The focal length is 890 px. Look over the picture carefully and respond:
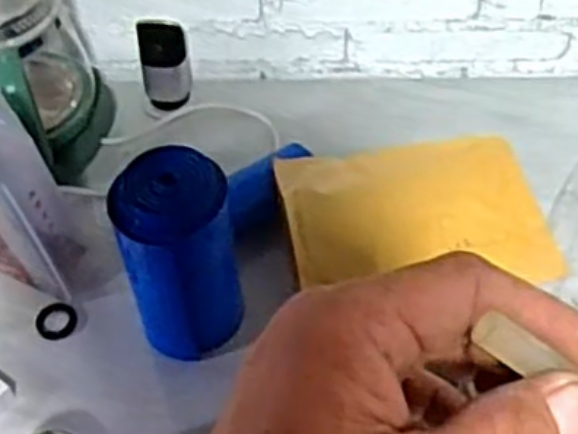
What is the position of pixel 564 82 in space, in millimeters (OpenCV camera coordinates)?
(312, -153, 1032)

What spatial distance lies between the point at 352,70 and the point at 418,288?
0.810 metres

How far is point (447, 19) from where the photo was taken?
0.982 metres

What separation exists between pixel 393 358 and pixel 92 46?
33.36 inches

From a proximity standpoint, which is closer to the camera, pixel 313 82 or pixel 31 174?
pixel 31 174

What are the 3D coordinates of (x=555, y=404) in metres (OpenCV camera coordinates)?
(0.072, 0.050, 0.244)

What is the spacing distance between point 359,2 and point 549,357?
759 millimetres

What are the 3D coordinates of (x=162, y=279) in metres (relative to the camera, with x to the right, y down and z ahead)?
(-0.106, 0.053, 0.744)

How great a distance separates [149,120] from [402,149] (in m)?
0.294

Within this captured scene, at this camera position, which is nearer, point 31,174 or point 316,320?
point 316,320

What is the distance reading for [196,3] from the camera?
975mm

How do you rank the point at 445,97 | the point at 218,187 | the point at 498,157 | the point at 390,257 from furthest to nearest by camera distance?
the point at 445,97
the point at 498,157
the point at 390,257
the point at 218,187

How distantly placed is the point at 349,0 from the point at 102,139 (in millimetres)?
310

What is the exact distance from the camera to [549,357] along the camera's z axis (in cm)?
25.5

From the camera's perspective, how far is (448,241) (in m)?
0.856

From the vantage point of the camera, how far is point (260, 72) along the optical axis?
3.386ft

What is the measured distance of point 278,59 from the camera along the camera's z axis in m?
1.022

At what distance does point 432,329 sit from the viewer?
0.249 meters

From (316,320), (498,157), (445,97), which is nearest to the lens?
(316,320)

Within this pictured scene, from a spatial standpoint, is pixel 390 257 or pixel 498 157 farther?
pixel 498 157

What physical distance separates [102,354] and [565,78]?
0.602 meters

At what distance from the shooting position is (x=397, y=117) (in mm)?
1005

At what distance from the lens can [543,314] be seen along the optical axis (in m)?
0.257
